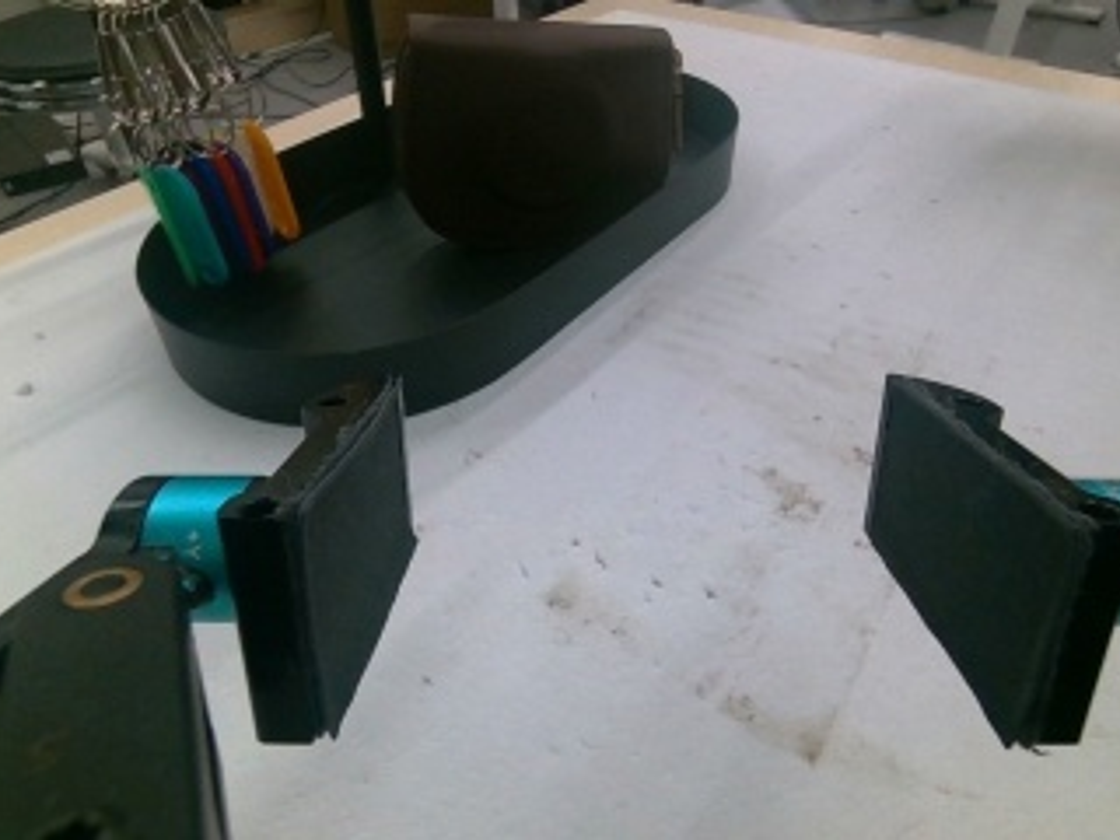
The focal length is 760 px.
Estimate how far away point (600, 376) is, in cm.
26.7
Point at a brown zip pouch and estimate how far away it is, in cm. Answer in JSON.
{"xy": [533, 103], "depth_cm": 28.9}
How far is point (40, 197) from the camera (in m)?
1.730
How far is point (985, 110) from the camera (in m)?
0.447
